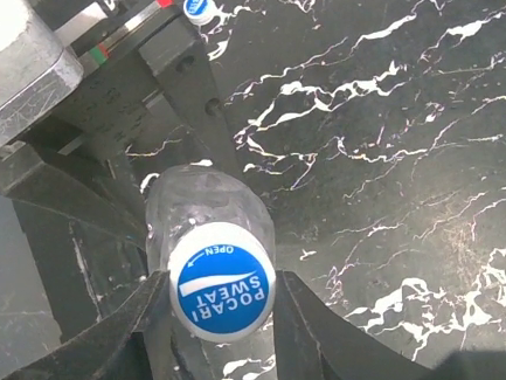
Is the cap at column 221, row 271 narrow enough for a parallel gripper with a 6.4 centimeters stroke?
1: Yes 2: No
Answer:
1
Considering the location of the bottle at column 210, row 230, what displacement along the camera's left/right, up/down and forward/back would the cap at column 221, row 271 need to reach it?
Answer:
0.3 centimeters to the left, 1.0 centimeters up, 0.4 centimeters forward
